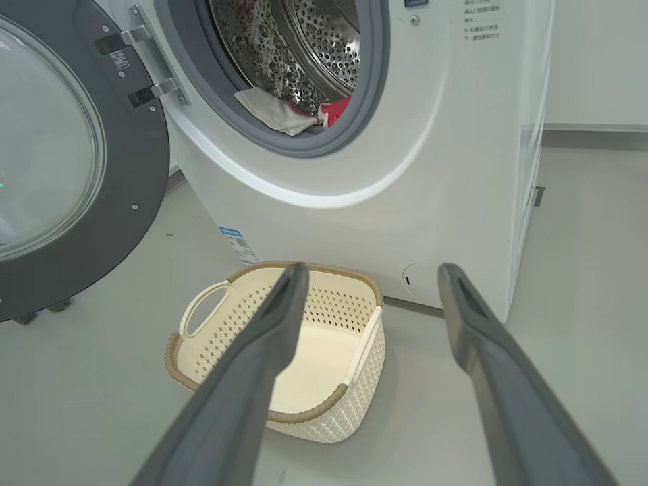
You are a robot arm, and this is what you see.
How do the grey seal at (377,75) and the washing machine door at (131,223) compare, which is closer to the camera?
the grey seal
